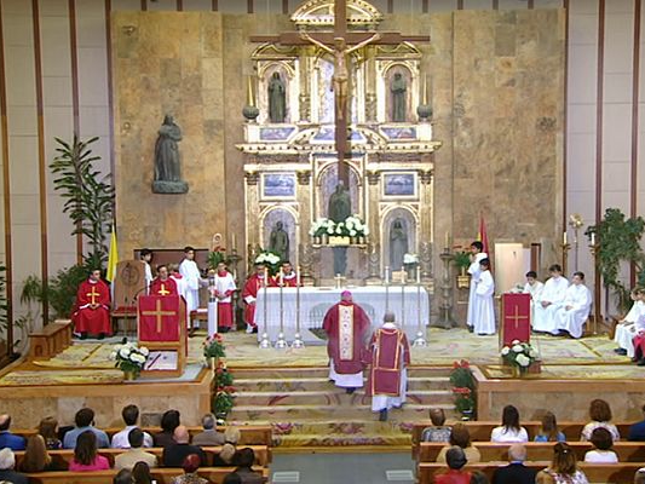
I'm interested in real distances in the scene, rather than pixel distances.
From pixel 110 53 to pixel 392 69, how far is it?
539 centimetres

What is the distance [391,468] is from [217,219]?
7352 mm

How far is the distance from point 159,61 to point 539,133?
7.25 metres

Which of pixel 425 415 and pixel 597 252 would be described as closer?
pixel 425 415

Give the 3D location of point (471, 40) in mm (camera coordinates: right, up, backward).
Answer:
(2806, 3798, -16402)

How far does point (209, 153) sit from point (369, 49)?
359 cm

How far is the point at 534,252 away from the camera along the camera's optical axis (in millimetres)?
16301

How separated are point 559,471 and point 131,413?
4214 millimetres

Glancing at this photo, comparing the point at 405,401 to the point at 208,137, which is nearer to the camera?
the point at 405,401

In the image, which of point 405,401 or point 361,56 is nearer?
point 405,401

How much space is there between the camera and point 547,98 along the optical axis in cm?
1630

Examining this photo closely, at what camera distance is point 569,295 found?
14.9 meters

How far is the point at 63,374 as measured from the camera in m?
12.2

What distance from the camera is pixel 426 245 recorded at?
16434 mm

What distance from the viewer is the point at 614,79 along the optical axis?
54.8ft

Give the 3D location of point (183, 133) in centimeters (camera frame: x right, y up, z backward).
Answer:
(-262, 204, -1648)

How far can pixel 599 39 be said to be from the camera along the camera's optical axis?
16.7m

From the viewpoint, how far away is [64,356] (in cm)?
1364

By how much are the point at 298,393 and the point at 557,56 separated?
8.31 meters

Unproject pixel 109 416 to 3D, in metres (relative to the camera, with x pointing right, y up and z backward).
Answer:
(-2.77, -2.27, -11.40)

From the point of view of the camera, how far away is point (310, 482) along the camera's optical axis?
10.1m
